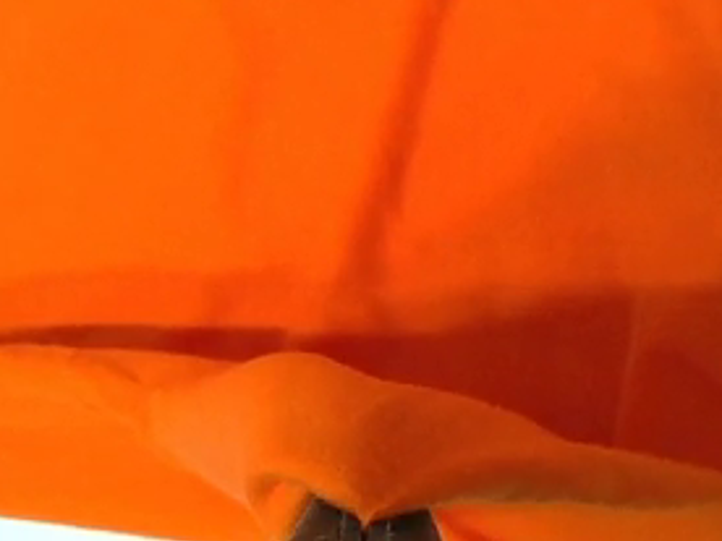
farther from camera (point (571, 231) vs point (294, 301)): point (294, 301)
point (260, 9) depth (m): 0.30
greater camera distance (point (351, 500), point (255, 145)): point (255, 145)
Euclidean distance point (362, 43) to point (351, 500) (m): 0.17
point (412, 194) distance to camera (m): 0.27
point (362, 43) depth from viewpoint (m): 0.28
